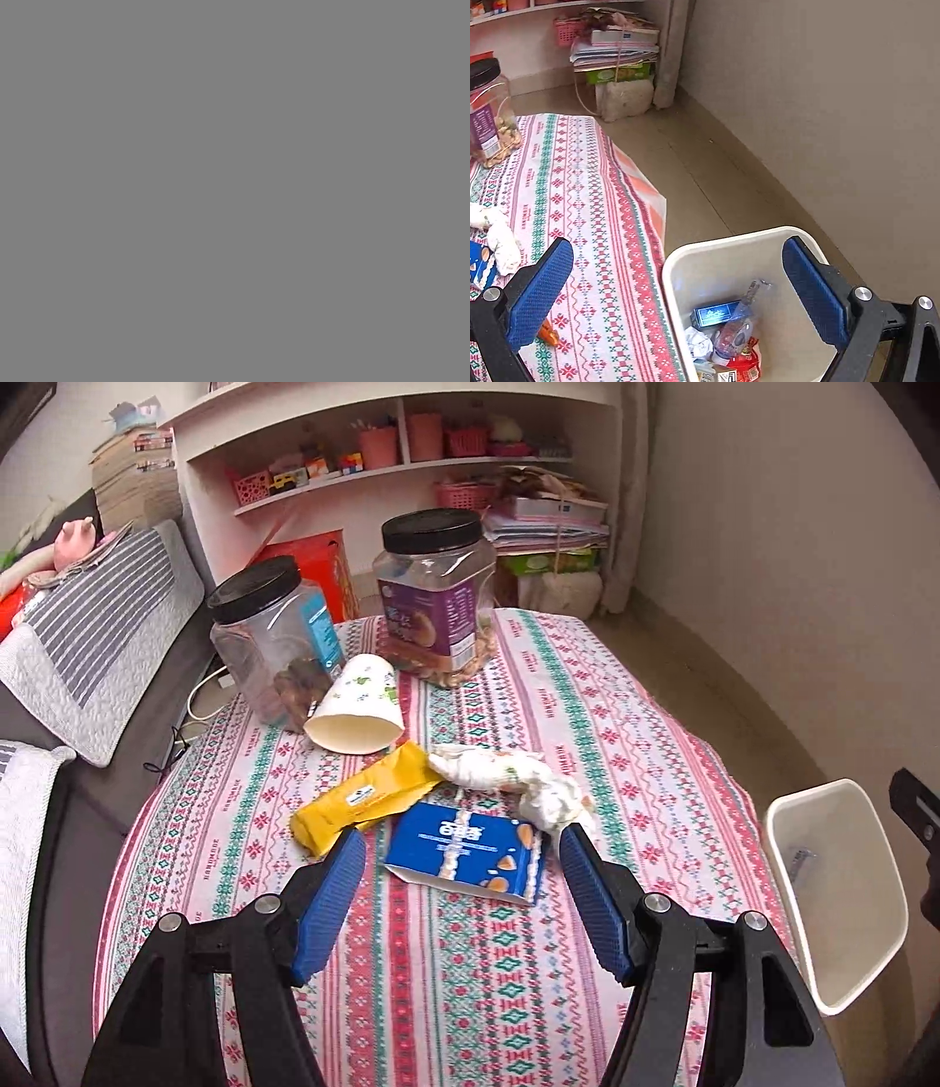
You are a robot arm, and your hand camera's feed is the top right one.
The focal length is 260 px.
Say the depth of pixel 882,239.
46 centimeters.
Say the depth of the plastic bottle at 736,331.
41 centimeters.
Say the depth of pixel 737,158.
84 centimeters.
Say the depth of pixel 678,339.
23 centimeters.
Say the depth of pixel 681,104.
104 centimeters.
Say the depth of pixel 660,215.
44 centimeters.
